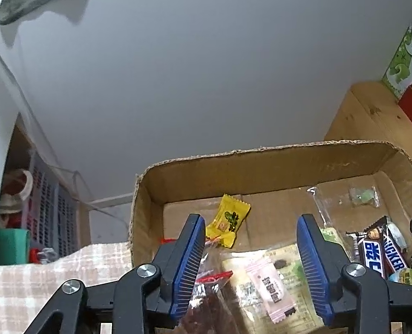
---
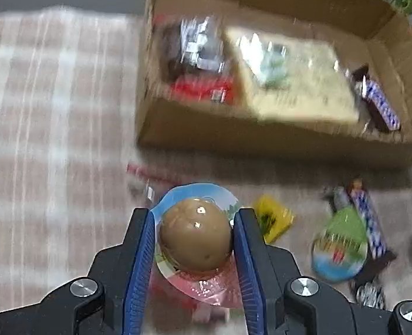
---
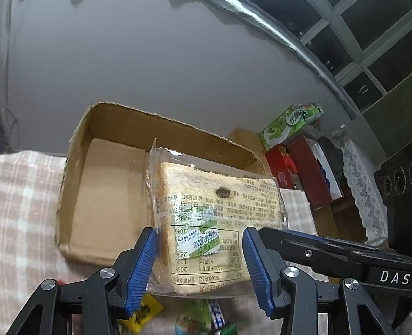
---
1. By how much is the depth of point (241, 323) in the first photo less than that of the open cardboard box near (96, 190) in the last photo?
50 mm
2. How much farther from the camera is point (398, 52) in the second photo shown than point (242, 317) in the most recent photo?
83 mm
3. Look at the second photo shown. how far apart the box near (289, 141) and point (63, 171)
143 mm
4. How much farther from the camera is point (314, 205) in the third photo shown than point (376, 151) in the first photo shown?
567 mm
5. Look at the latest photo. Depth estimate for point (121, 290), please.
65 mm
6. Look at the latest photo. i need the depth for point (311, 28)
1202 mm
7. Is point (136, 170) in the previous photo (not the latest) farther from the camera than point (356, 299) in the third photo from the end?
Yep
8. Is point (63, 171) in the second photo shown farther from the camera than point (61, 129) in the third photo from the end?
Nope
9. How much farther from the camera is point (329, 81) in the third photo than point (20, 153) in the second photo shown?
543 mm
